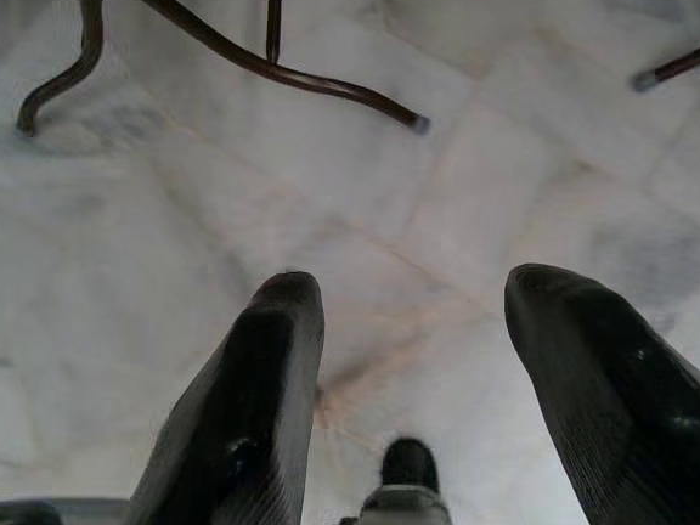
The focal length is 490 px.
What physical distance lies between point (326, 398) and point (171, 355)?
0.229 meters

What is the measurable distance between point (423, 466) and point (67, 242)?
0.656 metres

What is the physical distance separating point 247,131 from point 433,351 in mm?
448

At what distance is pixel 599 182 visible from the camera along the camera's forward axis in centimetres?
68.7

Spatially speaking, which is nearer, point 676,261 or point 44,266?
point 676,261

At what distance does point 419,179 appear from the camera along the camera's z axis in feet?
2.326

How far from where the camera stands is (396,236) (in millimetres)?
690

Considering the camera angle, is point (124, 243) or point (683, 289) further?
point (124, 243)

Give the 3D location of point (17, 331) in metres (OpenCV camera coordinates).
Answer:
(-0.520, 0.107, 0.786)

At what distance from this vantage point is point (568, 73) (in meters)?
0.779

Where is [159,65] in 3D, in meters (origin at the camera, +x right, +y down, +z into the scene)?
(-0.324, -0.337, 0.836)

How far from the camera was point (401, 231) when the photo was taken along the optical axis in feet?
2.268

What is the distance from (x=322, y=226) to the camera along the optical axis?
70.9 cm

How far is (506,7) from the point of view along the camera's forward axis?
2.685 feet

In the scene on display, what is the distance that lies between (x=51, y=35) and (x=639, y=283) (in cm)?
103.2

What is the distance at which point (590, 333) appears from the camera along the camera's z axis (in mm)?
68

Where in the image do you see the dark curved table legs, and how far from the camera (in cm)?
(255,65), 62.1 cm

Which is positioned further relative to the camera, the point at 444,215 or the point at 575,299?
the point at 444,215
